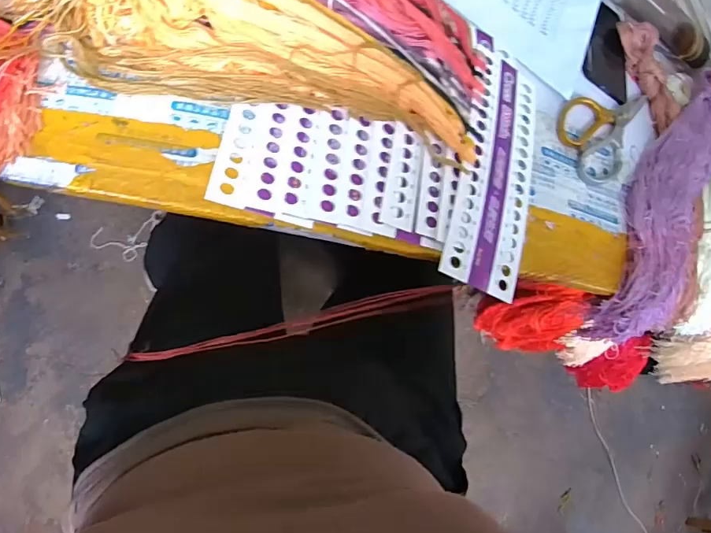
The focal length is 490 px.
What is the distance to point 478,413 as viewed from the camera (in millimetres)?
1258

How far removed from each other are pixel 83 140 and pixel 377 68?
255 millimetres

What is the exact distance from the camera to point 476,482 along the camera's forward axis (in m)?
1.29

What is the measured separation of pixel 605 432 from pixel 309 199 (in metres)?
1.74

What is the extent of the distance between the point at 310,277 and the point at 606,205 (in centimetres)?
75.0

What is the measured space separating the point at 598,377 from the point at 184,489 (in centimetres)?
95.4

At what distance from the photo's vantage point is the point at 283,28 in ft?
1.23

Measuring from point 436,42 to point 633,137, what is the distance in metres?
0.31

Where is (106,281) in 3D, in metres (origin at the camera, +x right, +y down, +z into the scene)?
(-0.505, 0.037, 0.904)

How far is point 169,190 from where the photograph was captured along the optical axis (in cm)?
34.8

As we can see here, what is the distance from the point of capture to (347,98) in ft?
1.30

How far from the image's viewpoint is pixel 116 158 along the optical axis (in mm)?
337

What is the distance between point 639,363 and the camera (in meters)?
0.91

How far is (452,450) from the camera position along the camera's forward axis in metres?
0.46

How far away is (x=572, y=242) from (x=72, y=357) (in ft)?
2.96

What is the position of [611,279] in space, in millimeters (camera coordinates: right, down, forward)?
(289, 18, 485)

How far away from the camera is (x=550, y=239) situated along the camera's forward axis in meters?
0.45

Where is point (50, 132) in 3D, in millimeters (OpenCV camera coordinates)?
(-240, -109, 323)
